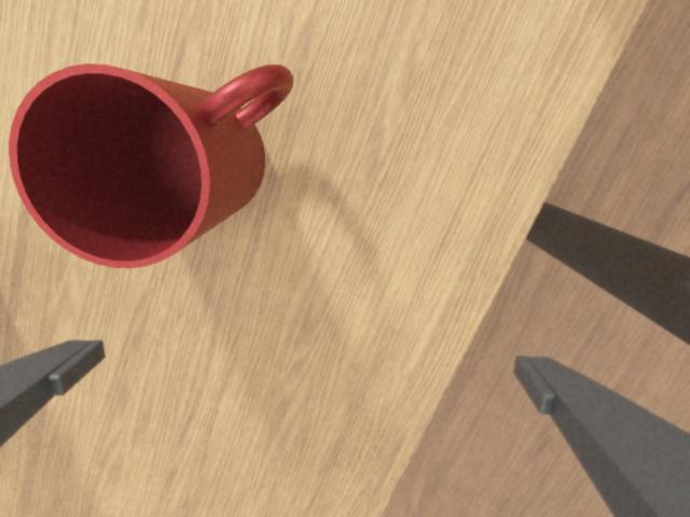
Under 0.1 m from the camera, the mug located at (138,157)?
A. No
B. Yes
A. No
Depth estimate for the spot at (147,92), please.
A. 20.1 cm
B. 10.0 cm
A. 20.1 cm
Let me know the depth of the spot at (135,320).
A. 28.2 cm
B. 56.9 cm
A. 28.2 cm
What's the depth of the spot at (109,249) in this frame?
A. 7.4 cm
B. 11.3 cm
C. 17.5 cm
C. 17.5 cm
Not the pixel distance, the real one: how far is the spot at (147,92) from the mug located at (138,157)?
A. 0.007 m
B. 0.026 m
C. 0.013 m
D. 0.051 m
D. 0.051 m
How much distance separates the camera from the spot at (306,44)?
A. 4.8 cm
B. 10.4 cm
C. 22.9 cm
C. 22.9 cm
